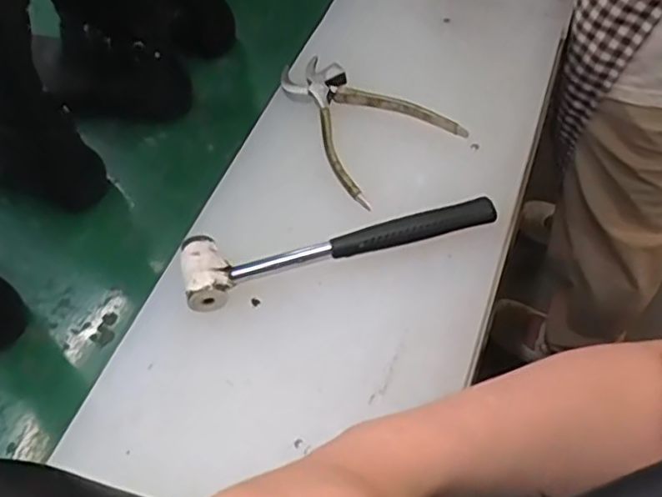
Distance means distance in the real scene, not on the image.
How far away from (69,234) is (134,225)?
0.06 meters

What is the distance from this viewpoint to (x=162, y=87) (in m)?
0.63

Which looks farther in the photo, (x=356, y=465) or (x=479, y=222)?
(x=479, y=222)

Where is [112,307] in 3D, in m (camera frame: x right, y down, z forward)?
(-0.184, 0.050, 0.545)

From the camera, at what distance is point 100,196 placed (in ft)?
2.07

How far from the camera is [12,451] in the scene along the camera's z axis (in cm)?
48.2

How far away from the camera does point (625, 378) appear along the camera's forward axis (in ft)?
1.12

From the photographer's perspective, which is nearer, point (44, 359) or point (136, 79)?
point (44, 359)

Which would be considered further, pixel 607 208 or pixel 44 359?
pixel 607 208

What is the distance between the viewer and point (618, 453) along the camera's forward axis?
0.987 ft

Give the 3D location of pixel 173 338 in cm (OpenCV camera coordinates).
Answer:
(-11.4, 6.6, 46.7)

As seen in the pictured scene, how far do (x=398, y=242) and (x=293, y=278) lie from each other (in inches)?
3.28

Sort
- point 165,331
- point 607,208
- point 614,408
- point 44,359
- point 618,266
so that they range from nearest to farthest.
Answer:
point 614,408
point 165,331
point 44,359
point 607,208
point 618,266

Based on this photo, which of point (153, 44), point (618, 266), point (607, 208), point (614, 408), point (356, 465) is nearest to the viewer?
point (356, 465)

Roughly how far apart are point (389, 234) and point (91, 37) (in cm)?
36.1

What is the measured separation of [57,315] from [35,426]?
9.7cm

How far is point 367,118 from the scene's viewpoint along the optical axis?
0.57 m

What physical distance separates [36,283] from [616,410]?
48.9 cm

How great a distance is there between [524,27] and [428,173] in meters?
0.25

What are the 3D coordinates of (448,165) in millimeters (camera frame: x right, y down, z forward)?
(97, -69, 535)

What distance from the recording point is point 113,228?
638 mm

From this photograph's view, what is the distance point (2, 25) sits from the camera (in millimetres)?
469

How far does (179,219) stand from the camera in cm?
66.3
